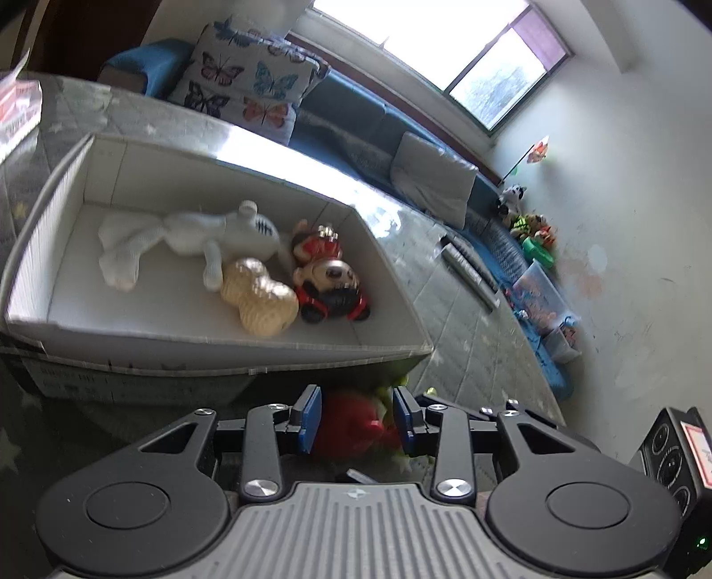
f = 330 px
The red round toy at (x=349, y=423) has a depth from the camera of 196 mm.
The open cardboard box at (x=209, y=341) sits 141 mm from the camera.
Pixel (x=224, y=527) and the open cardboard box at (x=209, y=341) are 106 mm apart.
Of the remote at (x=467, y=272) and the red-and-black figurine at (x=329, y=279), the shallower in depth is the red-and-black figurine.
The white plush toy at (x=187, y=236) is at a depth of 218 mm.
